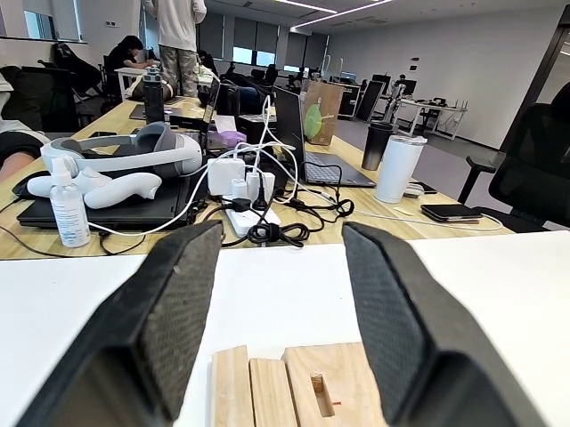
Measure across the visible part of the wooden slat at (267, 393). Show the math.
True size ≈ 3.3 cm
Edge pixels: (253, 395), (289, 391)
Size in pixels = sqrt((289 - 253)^2 + (395 - 391)^2) = 36 px
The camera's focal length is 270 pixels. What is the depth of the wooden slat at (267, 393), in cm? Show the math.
Depth = focal length * true size / size in pixels = 270 * 3.3 / 36 = 24.8 cm
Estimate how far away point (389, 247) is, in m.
0.073
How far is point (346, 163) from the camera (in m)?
1.046
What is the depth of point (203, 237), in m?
0.084
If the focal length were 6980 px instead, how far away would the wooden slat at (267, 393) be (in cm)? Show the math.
Depth = focal length * true size / size in pixels = 6980 * 3.3 / 36 = 639.8 cm
